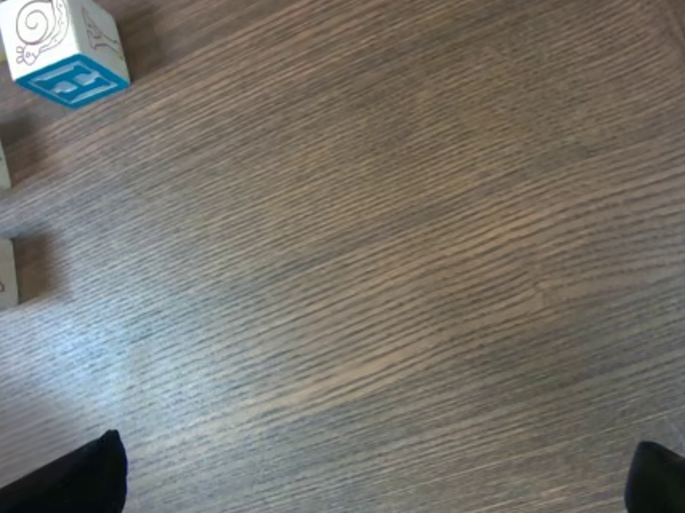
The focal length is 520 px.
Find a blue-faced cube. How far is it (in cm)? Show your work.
Pixel: (63, 42)
Edge pixels: (9, 60), (118, 32)
Span in pixels = √((118 − 9)² + (60 − 32)²) = 113 px
Actual span ≈ 4.1 cm
Depth = focal length × actual span ÷ span in pixels = 520 × 4.1 ÷ 113 = 18.9 cm
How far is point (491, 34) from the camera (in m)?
0.194
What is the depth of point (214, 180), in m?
0.208
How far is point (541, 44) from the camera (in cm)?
19.1
